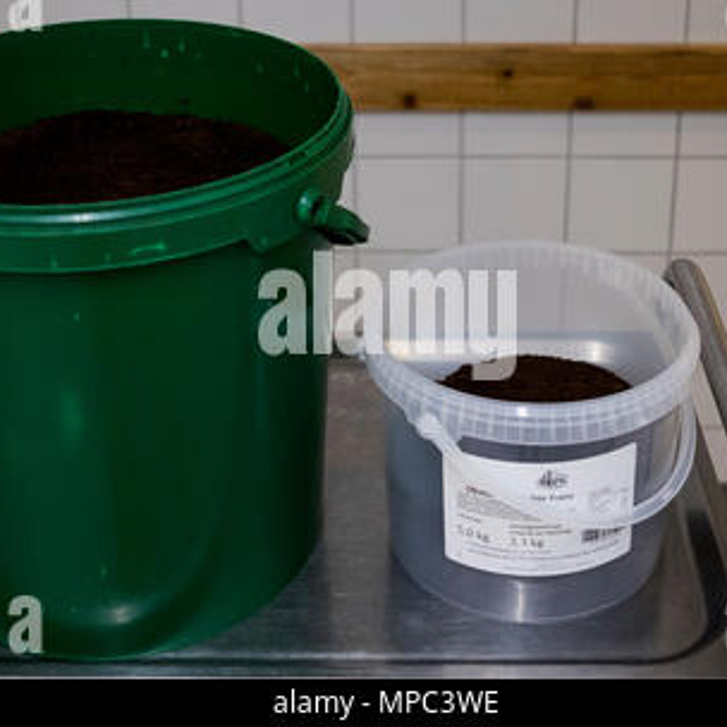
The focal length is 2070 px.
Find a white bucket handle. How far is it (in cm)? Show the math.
Position in the image: (567, 517)
Edges: (422, 436), (685, 481)
Span in the image = √((685 − 422)² + (481 − 436)²) = 267 px
True span ≈ 17.2 cm
Depth = focal length × true span ÷ span in the image = 2070 × 17.2 ÷ 267 = 133.3 cm
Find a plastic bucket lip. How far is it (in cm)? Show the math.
Position in the image: (548, 412)
Edges: (369, 364), (694, 367)
Span in the image = √((694 − 369)² + (367 − 364)²) = 325 px
True span ≈ 21.2 cm
Depth = focal length × true span ÷ span in the image = 2070 × 21.2 ÷ 325 = 135.0 cm
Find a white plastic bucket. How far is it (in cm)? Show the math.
Position in the image: (544, 462)
Edges: (477, 611), (620, 261)
Span in the image = √((620 − 477)² + (611 − 261)²) = 378 px
True span ≈ 25.0 cm
Depth = focal length × true span ÷ span in the image = 2070 × 25.0 ÷ 378 = 136.9 cm
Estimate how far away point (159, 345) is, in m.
1.246
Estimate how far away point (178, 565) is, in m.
1.336
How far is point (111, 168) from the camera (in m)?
1.382
